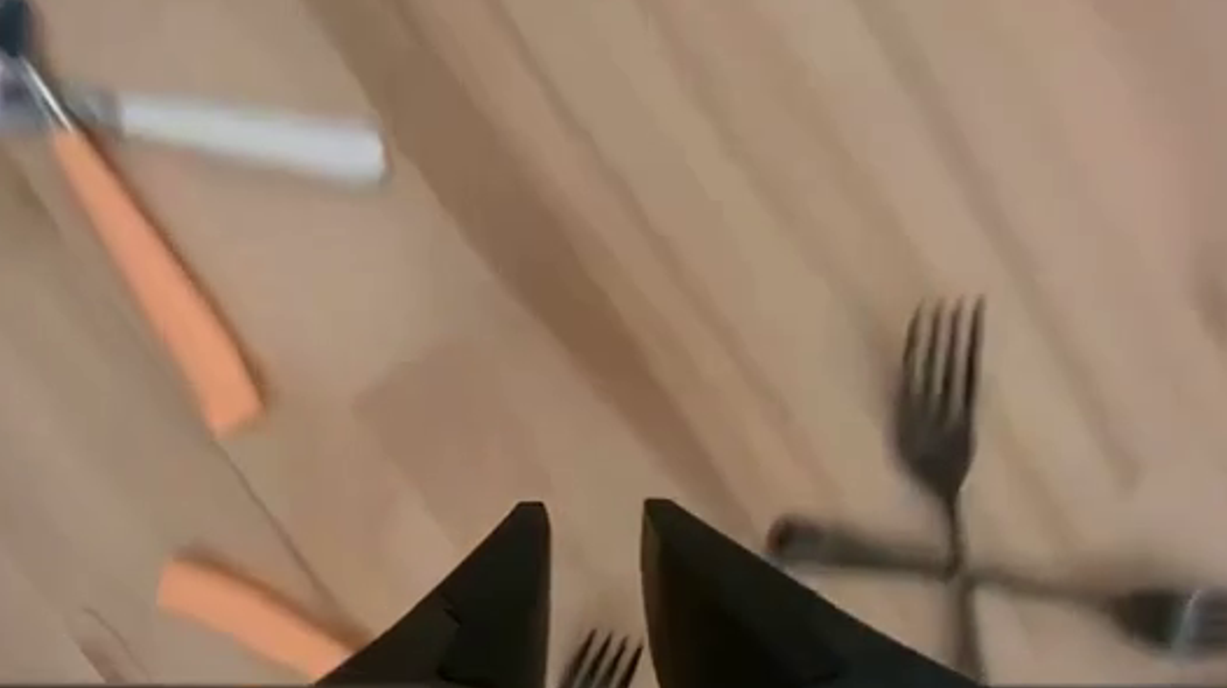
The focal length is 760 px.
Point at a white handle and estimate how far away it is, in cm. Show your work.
Position in the image: (320, 148)
Opposite edges: (115, 110), (386, 159)
Apparent size = √((386 − 115)² + (159 − 110)²) = 275 px
Physical size ≈ 8.9 cm
Depth = focal length × physical size ÷ apparent size = 760 × 8.9 ÷ 275 = 24.6 cm
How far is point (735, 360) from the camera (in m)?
0.26
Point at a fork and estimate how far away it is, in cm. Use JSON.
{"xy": [600, 670], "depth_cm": 27.3}
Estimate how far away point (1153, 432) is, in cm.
25.6
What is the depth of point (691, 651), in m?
0.09
